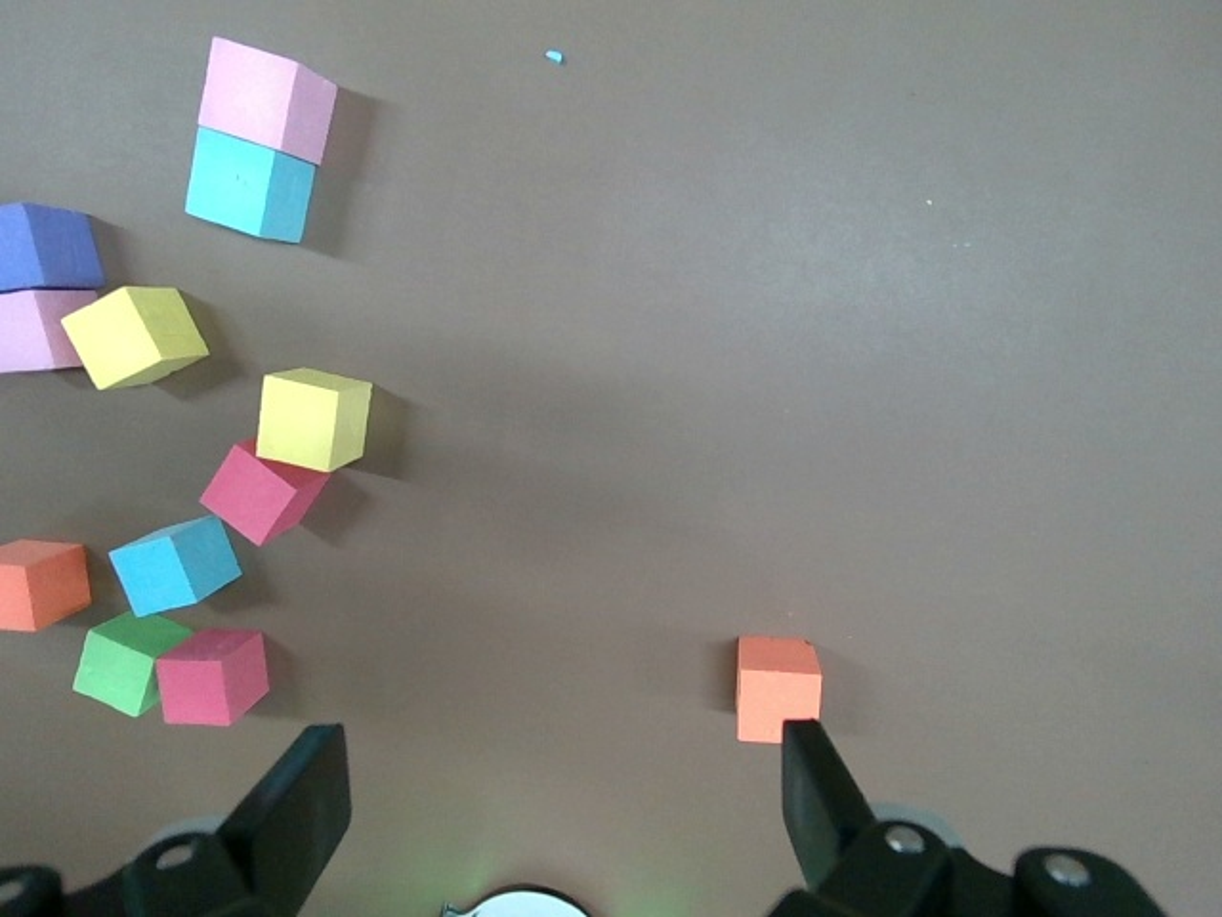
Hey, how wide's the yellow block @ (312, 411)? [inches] I'd estimate 3.0 inches.
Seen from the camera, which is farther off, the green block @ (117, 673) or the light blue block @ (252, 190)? The green block is the more distant one.
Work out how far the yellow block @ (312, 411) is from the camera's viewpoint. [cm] 54.6 centimetres.
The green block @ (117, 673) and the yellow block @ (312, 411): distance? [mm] Approximately 294 millimetres.
